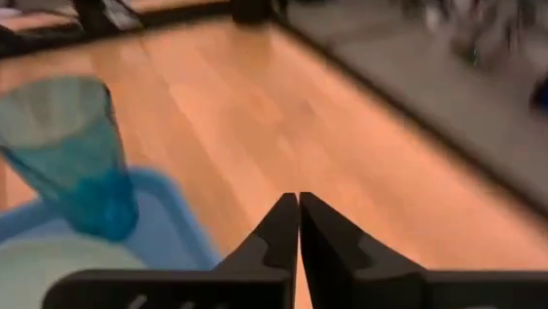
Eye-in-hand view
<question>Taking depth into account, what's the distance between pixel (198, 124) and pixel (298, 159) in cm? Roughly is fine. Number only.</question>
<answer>16</answer>
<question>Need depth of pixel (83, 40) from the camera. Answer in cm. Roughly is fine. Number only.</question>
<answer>61</answer>
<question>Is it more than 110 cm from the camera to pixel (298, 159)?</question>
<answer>no</answer>
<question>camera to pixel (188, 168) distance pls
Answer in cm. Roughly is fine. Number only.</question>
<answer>41</answer>
